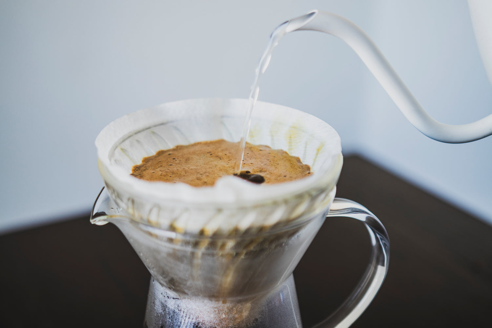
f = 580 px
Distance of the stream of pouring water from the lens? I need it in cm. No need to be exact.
30
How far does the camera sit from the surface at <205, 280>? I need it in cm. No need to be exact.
25
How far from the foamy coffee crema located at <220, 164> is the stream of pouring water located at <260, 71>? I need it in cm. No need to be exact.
5
